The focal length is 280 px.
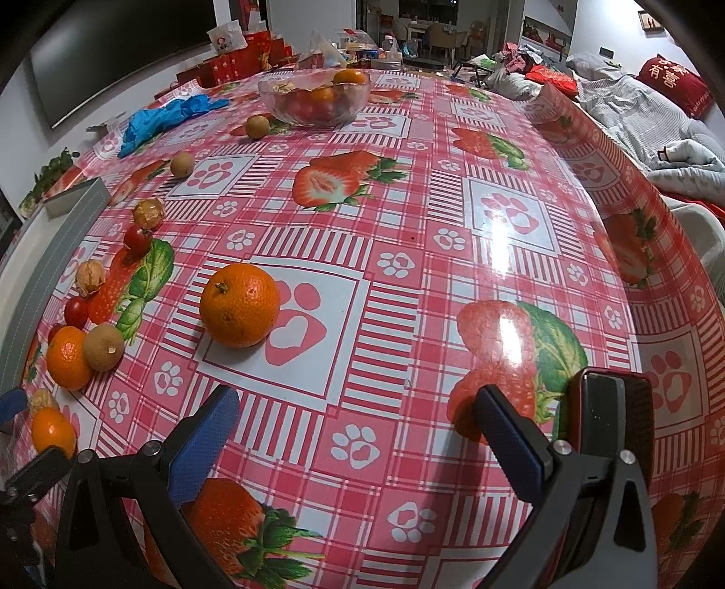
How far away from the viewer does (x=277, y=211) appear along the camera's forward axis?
0.570 ft

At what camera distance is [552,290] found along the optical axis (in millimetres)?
139

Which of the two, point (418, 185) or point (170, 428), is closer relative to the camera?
point (170, 428)

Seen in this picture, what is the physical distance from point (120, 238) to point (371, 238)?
0.22 meters

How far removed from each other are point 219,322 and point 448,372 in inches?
3.97

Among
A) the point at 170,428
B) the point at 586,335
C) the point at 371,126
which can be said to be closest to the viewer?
the point at 170,428

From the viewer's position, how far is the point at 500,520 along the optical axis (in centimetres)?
8.1

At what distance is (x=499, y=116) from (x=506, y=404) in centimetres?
41.7

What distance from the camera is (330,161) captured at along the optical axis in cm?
20.6

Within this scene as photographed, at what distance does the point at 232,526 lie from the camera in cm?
8.0

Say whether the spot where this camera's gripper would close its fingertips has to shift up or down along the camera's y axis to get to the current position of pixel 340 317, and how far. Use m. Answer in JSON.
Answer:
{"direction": "up", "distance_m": 0.033}

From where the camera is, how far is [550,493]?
44 mm

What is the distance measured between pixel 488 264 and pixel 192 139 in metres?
0.36

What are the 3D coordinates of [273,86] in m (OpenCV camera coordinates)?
(-0.094, -0.257, 0.234)

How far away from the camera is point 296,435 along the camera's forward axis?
10.4 cm

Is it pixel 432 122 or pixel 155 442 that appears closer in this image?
pixel 155 442

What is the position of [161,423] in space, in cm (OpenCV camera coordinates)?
(-9.4, 5.5, 10.3)

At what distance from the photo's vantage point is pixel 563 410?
10.4 centimetres

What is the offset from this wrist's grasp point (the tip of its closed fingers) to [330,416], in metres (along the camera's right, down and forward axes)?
(-0.011, 0.007, -0.021)

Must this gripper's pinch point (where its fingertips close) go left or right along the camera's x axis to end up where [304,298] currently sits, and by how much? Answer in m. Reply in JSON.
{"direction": "left", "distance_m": 0.026}

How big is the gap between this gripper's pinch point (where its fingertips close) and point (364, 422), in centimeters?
2.4

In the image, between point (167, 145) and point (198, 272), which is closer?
point (198, 272)

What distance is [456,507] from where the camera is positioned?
8.7 cm

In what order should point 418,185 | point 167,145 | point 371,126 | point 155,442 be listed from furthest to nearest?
point 167,145, point 371,126, point 418,185, point 155,442

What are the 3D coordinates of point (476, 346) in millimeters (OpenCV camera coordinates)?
(58, 17, 123)

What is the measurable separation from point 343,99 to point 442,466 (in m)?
0.30

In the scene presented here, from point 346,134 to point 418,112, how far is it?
0.12 m
